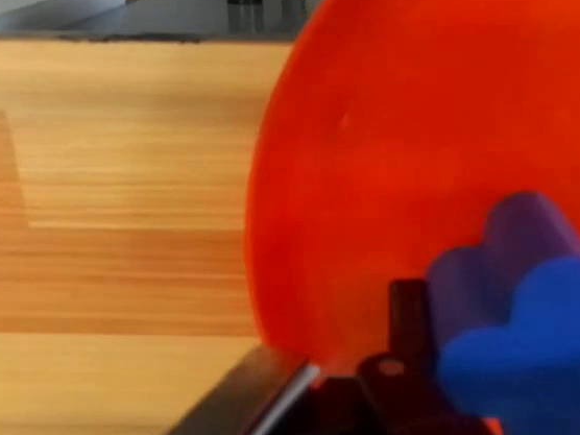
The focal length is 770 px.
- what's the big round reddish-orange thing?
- looks like a plate or shallow dish
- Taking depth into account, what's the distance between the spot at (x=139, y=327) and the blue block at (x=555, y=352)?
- 0.114 meters
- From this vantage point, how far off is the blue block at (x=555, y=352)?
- 0.127 meters
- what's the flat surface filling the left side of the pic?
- a wooden tabletop
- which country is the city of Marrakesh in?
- Morocco
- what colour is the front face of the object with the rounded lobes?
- blue
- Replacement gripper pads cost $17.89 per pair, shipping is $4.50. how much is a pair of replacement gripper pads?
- A pair of replacement gripper pads costs $17.89.
